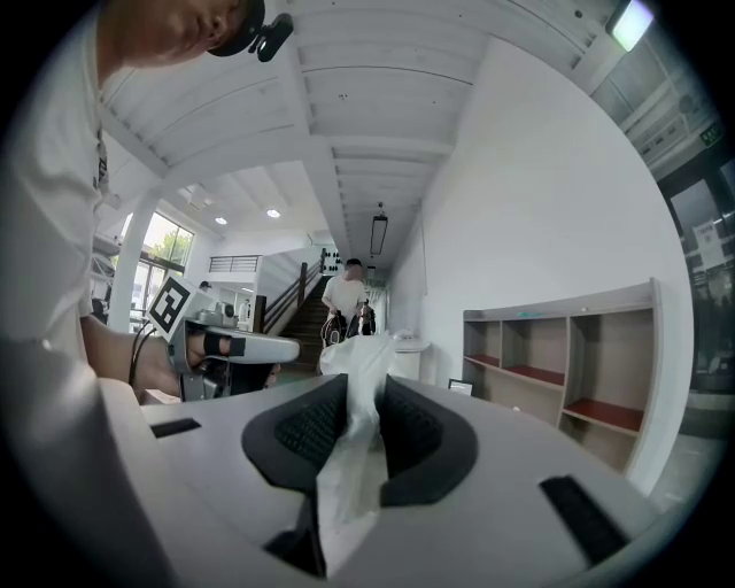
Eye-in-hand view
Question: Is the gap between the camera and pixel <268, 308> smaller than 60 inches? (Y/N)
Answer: N

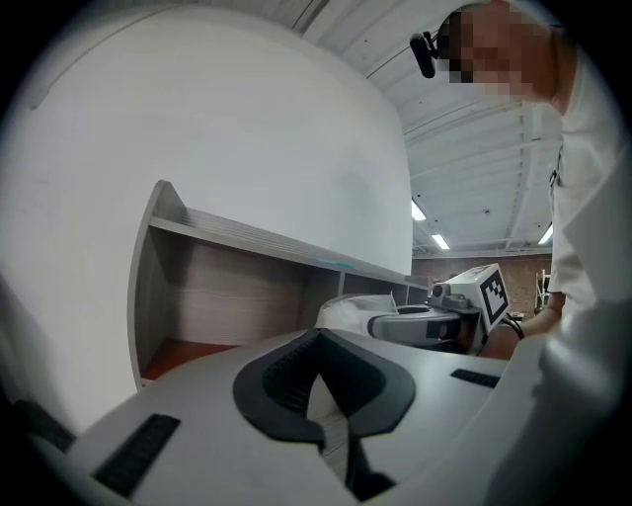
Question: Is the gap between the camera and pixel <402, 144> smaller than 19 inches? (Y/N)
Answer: N

